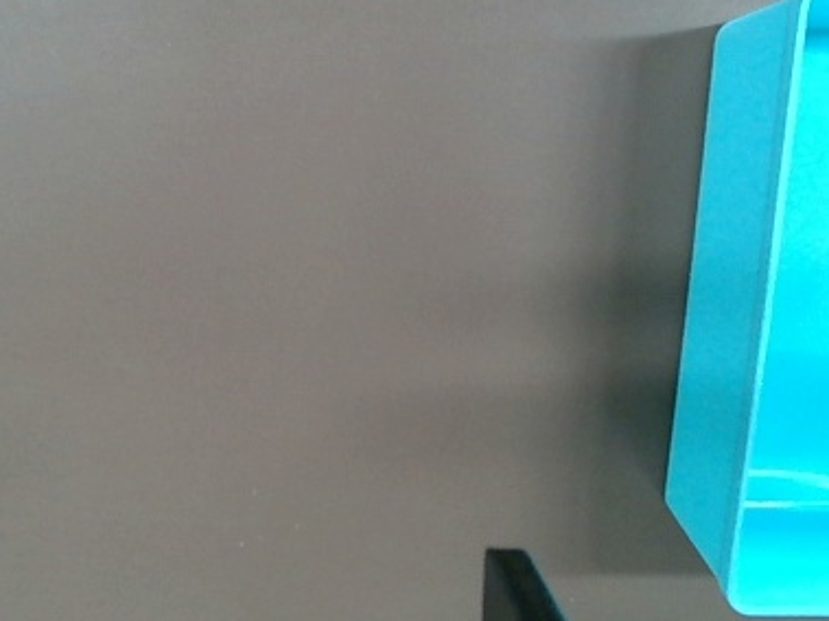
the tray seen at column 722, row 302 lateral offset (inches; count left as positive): -9.8
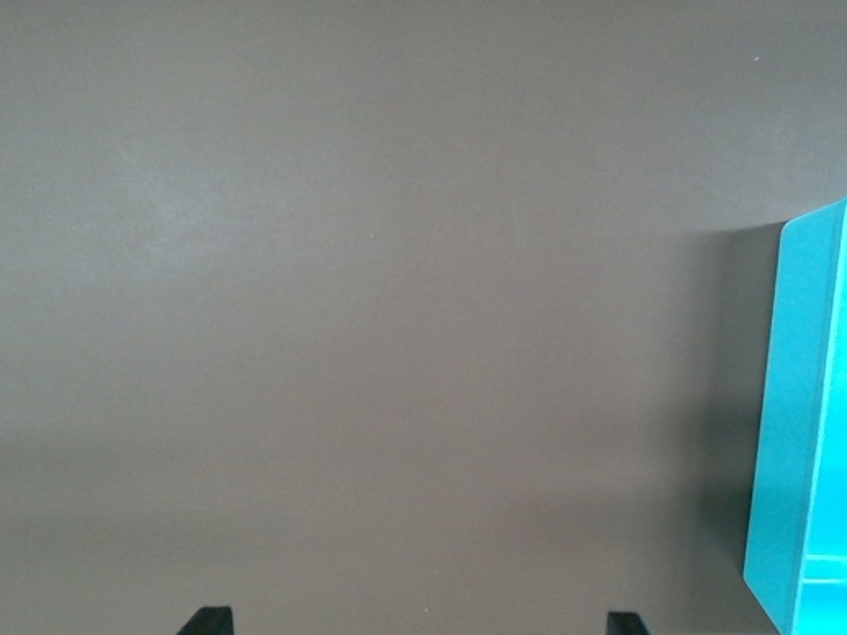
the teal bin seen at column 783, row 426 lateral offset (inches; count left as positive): -9.8
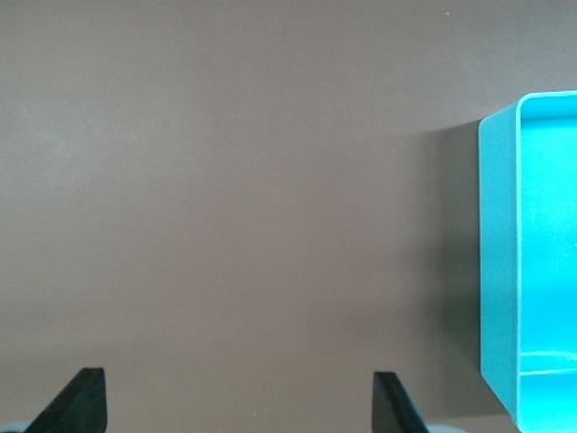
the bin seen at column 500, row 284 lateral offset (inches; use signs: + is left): -9.6
